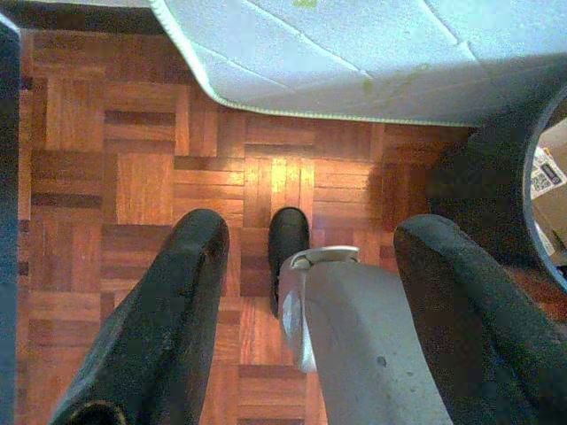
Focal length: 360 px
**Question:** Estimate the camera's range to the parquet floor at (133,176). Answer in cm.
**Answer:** 63.1 centimeters

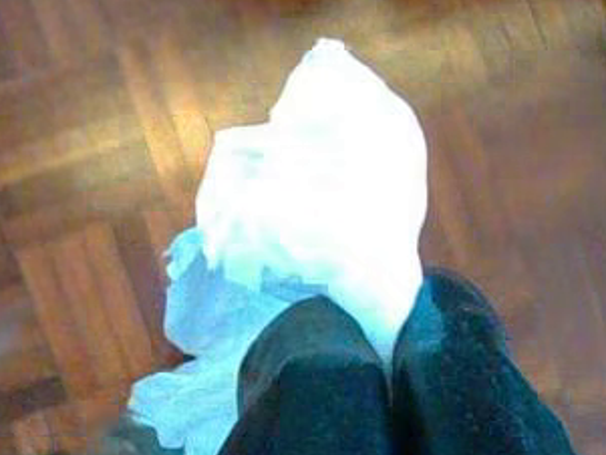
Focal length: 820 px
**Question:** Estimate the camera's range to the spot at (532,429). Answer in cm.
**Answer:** 6.2 centimeters

